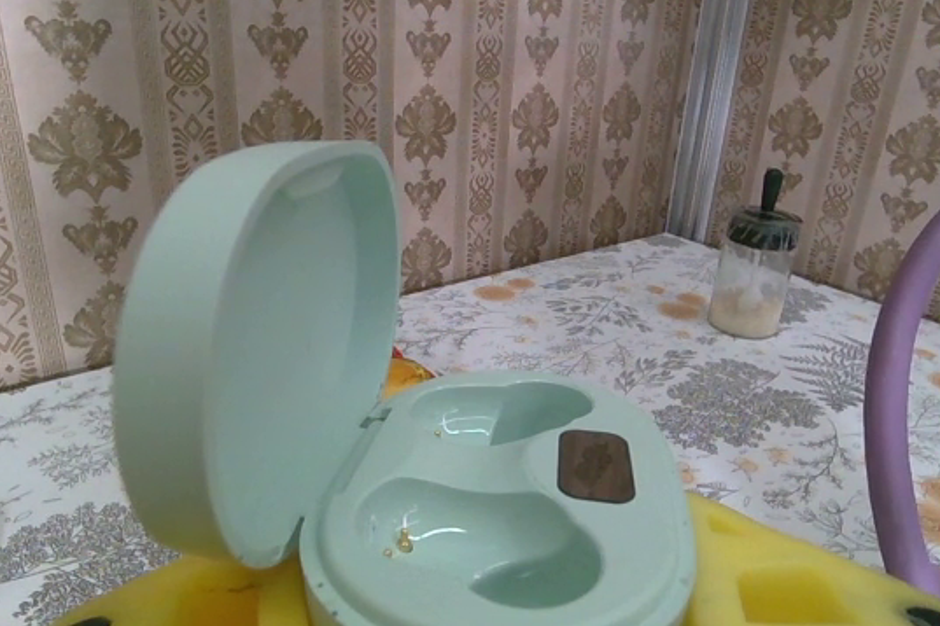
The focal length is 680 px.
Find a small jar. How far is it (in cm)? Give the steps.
Position in the image: (757, 252)
Endpoints: (740, 337), (767, 210)
Apparent size = √((767 - 740)² + (337 - 210)²) = 130 px
True size ≈ 11.8 cm
Depth = focal length × true size / apparent size = 680 × 11.8 / 130 = 61.7 cm
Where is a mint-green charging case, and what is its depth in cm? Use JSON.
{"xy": [489, 527], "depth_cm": 7.1}
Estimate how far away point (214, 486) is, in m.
0.052
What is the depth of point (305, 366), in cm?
8.5
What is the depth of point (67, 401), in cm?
45.6
